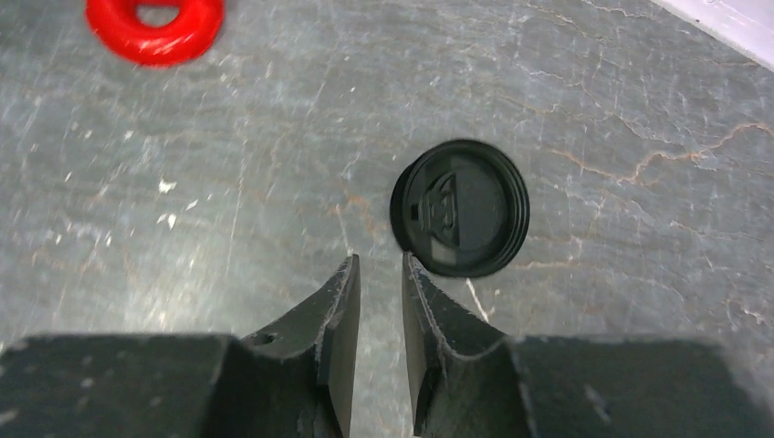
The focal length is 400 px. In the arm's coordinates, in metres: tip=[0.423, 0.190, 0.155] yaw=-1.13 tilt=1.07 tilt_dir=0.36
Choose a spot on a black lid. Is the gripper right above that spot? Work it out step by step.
Black lid: at (458, 201)
Going straight down, the gripper lands at: (353, 276)
Error right in the picture ~ 0.068 m
Error up in the picture ~ 0.050 m
Picture right, in the arm's axes = (cos(yaw), sin(yaw)) = (cos(-1.13), sin(-1.13)) = (0.427, -0.904)
Picture up, in the arm's axes = (-sin(yaw), cos(yaw)) = (0.904, 0.427)
Move = error right * picture right + error up * picture up = 0.068 * (0.427, -0.904) + 0.050 * (0.904, 0.427) = (0.074, -0.040) m
New position = tip + move = (0.423, 0.190) + (0.074, -0.040) = (0.497, 0.150) m
Length of the move = sqrt(0.074**2 + (-0.040)**2) = 0.084 m
Lined up (within 0.02 m)? 0.084 >= 0.02, so no
